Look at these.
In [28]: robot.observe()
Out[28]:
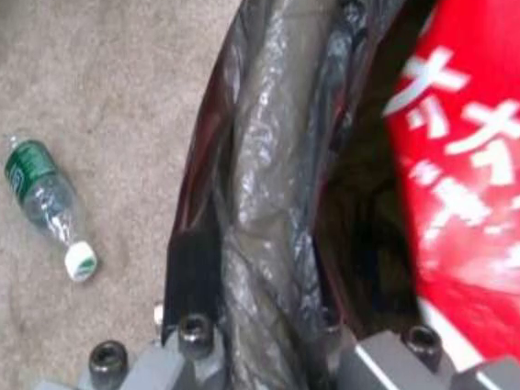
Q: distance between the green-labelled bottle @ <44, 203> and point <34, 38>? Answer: 0.320 meters.
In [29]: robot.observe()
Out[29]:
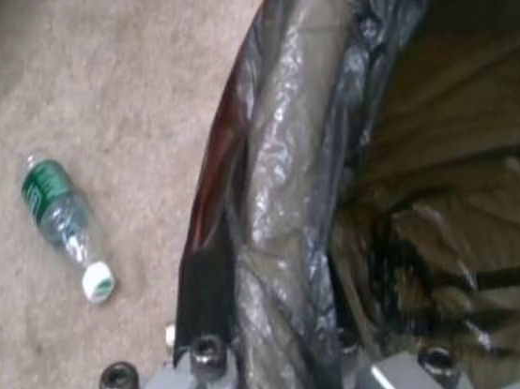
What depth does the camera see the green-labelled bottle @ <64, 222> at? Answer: 0.536 meters.
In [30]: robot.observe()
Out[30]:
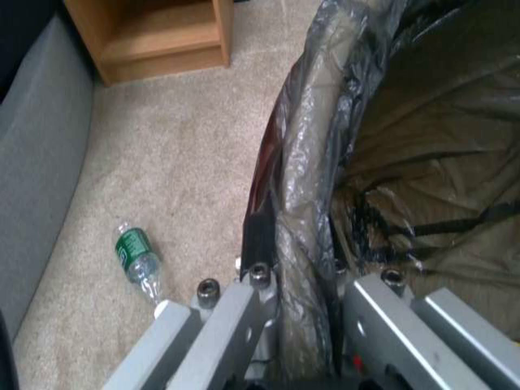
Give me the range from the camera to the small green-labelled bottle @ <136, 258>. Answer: 0.494 meters.
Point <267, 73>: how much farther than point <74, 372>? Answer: 0.314 meters.
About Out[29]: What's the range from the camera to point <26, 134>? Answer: 0.675 meters.
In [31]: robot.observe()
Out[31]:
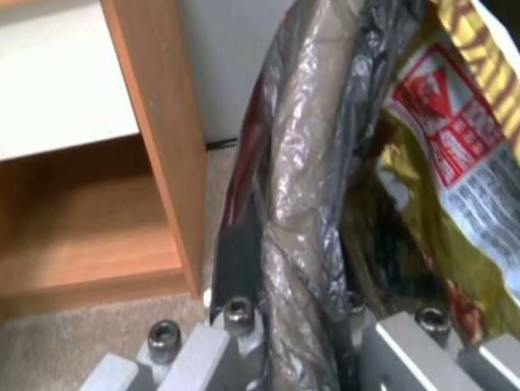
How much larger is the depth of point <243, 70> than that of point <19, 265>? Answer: 0.114 meters.
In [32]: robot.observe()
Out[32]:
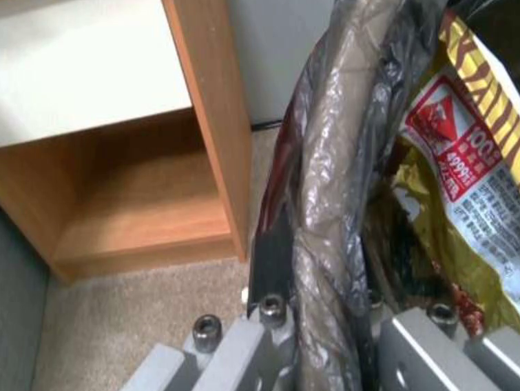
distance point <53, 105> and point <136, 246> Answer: 0.270 meters.
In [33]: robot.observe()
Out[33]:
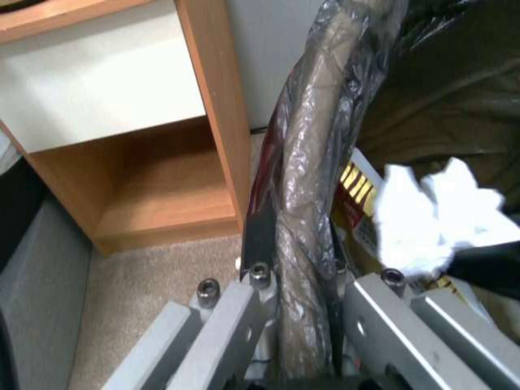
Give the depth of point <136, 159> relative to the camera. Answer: 0.801 meters.
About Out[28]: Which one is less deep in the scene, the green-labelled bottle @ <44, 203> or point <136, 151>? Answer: The green-labelled bottle @ <44, 203>.
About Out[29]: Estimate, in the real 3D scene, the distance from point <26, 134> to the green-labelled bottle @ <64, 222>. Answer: 0.207 meters.
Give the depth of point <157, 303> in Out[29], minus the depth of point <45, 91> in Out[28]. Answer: -0.139 meters.
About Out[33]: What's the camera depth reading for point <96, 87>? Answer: 0.399 meters.
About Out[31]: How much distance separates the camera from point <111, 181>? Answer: 0.786 meters.
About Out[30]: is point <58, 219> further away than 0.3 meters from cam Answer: Yes.
